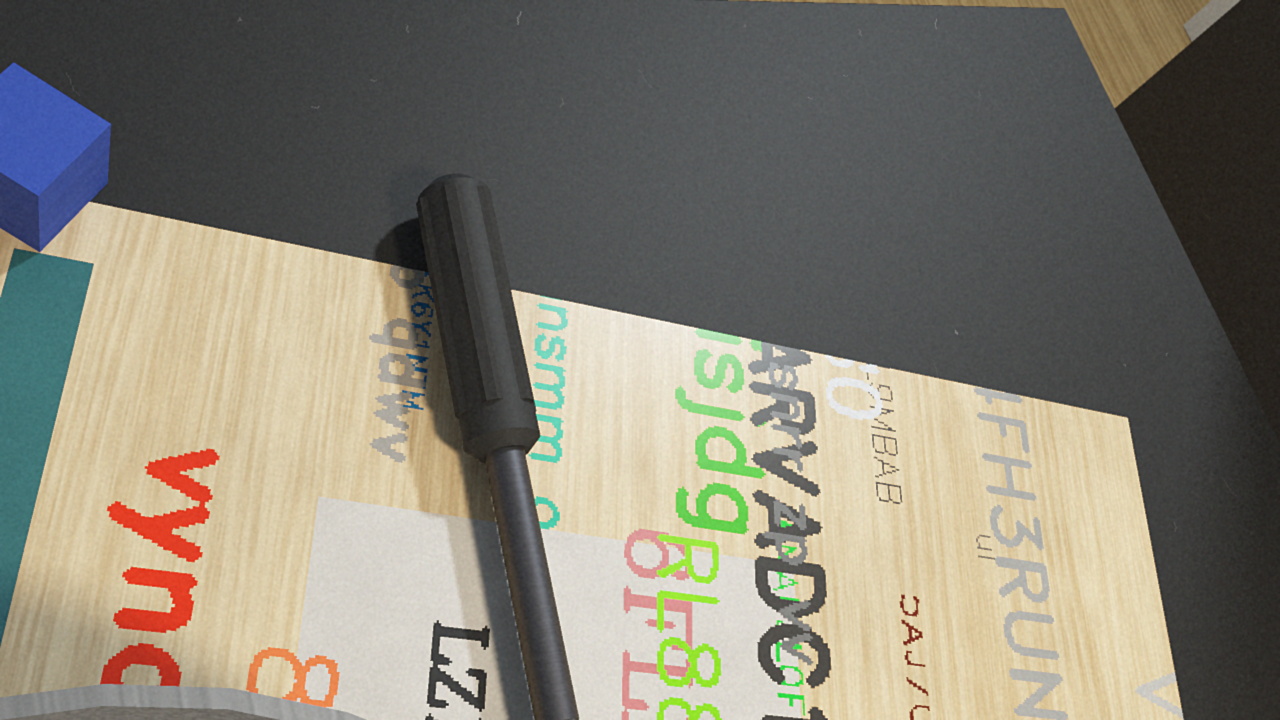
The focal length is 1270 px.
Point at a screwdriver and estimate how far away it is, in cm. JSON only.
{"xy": [496, 412], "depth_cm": 28.0}
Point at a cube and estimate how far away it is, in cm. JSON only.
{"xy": [46, 157], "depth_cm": 26.0}
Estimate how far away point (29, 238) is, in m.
0.272
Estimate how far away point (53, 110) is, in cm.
26.5
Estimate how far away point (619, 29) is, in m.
0.370
